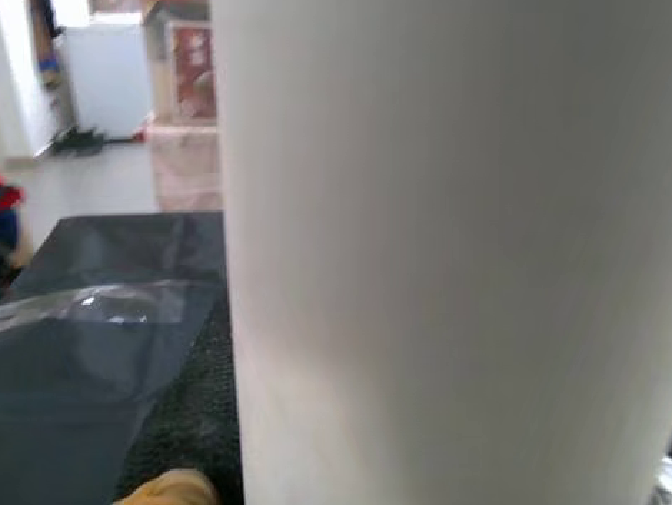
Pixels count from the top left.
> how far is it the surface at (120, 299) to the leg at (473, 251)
Just about 46.9 cm.
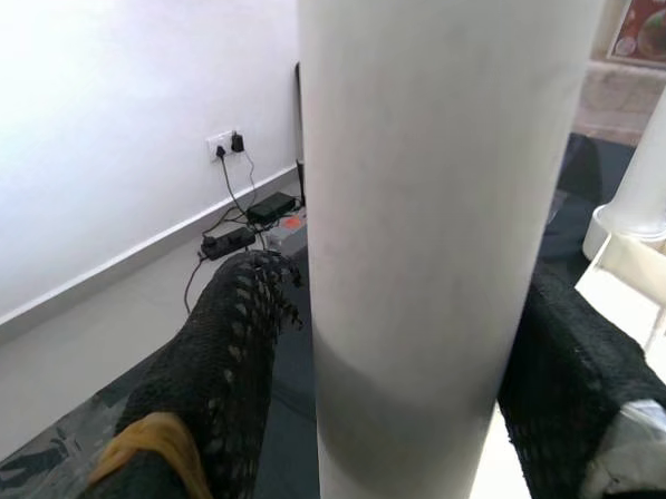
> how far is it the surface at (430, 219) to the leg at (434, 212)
Just about 0.1 cm.
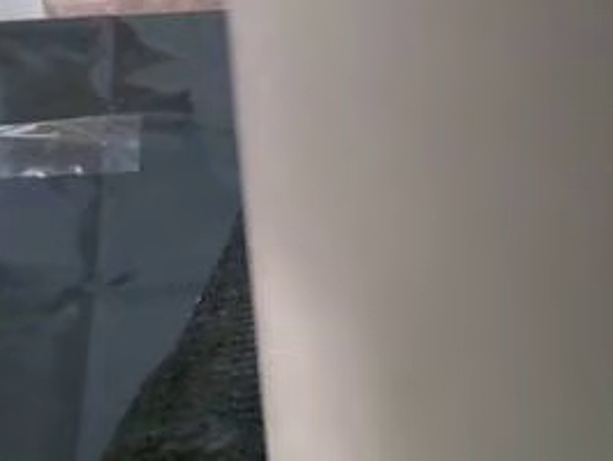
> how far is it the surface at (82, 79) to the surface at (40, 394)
Just about 28.6 cm.
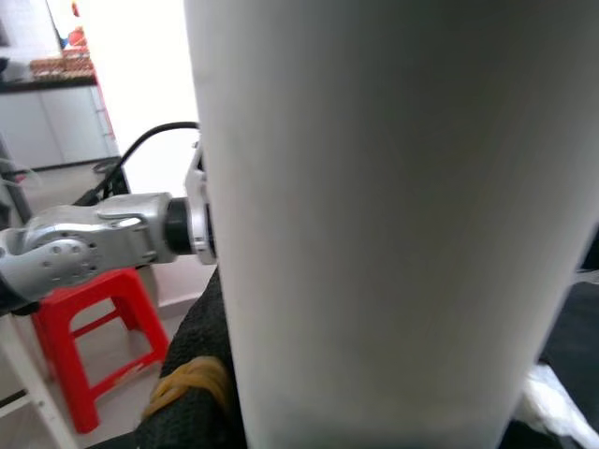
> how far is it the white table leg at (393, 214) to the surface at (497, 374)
Just about 3.5 cm.
